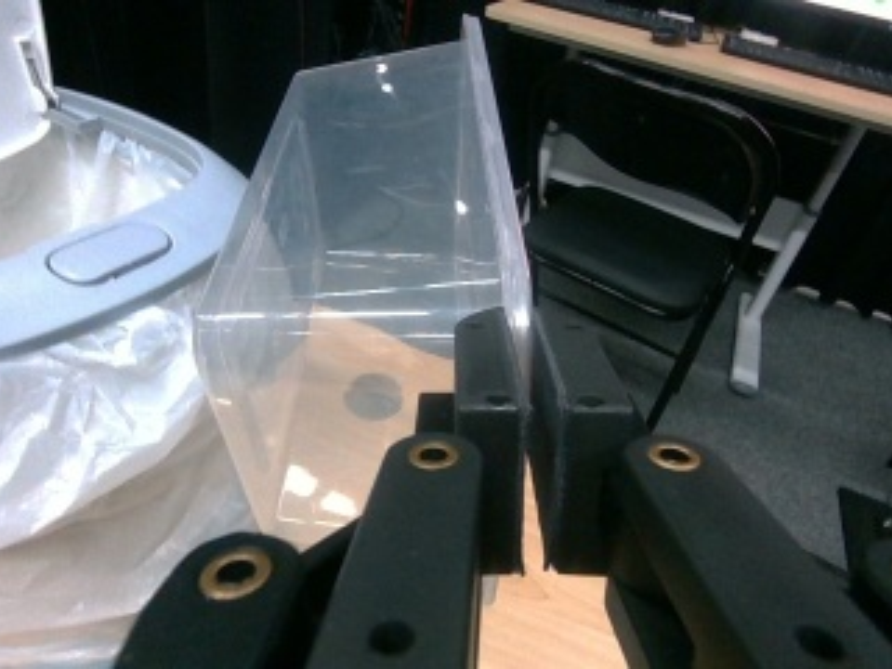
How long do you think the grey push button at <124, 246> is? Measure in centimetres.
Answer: I'd put the grey push button at <124, 246> at 3.8 cm.
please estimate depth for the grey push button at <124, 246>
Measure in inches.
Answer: 8.3 in or so.
